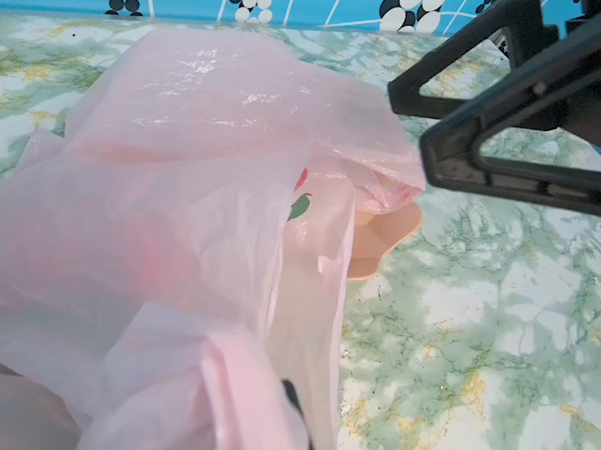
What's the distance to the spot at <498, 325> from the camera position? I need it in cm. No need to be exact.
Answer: 46 cm
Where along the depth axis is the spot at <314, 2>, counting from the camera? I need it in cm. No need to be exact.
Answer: 67 cm
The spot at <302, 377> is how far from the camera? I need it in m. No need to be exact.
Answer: 0.21 m
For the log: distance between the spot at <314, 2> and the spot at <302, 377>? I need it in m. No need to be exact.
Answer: 0.62 m
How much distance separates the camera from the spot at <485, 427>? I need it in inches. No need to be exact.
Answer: 16 in
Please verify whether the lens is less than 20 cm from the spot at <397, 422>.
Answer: No
